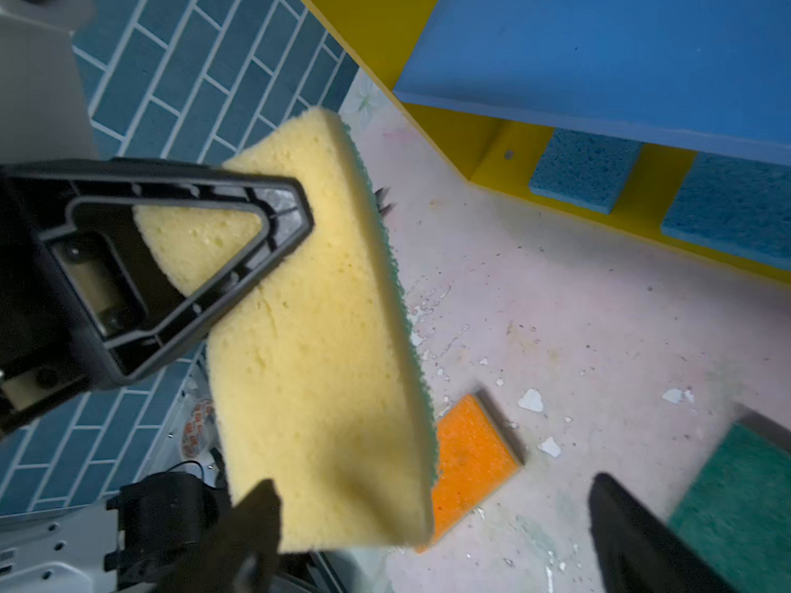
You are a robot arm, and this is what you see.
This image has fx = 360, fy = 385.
To stretch a string straight from the camera to one object, which needs the shorter string, the orange sponge at 478,461 or the dark green sponge at 782,530?
Options: the dark green sponge | the orange sponge
the dark green sponge
If this photo were flipped horizontally, left to right, would the dark green sponge at 782,530 be on the left or right side of the orange sponge at 478,461?
Options: right | left
left
Putting the dark green sponge at 782,530 and the orange sponge at 478,461 in a lunchbox without changing their sideways order in the image, on which side does the dark green sponge at 782,530 end up: left or right?
Options: left | right
right
